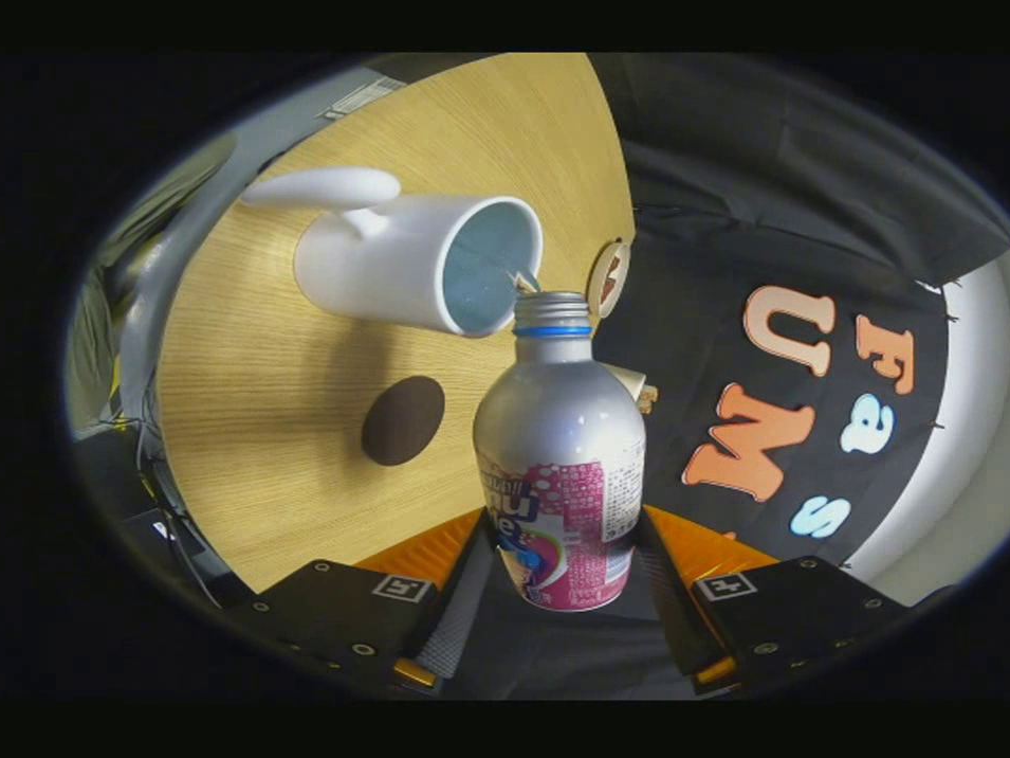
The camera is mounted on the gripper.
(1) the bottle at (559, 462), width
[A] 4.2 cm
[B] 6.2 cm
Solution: B
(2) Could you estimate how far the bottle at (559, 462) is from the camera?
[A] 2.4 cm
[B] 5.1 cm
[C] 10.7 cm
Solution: C
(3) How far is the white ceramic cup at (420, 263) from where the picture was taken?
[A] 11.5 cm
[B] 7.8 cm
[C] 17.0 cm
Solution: A
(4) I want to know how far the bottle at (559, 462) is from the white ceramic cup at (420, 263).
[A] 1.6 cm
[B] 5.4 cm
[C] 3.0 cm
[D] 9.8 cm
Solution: D
